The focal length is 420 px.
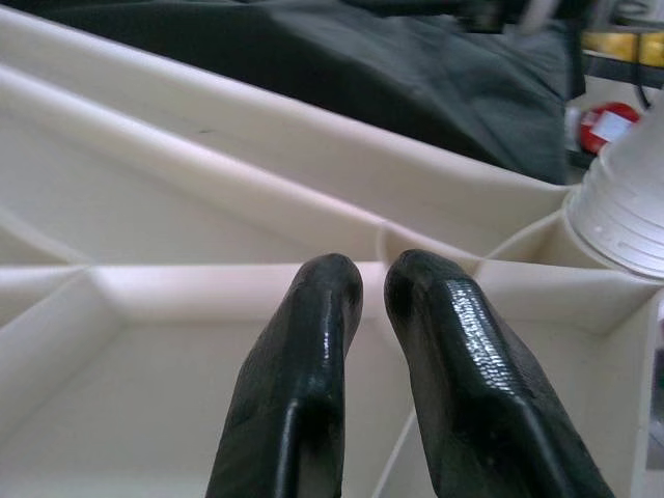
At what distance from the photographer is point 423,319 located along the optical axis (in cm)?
7.0

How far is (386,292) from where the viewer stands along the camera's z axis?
0.325ft

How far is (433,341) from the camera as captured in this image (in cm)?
6.5

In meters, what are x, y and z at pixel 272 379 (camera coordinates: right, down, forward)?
(-0.009, 0.018, 0.059)

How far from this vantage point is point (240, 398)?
0.06m

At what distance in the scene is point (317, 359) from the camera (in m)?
0.06

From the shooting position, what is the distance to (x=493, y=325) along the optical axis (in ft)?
0.21

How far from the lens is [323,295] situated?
74 millimetres

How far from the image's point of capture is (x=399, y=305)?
85 mm

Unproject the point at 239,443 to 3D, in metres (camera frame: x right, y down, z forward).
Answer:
(-0.013, 0.027, 0.058)

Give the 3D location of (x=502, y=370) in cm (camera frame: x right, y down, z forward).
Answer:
(2.3, 1.7, 5.8)

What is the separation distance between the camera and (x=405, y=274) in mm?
83
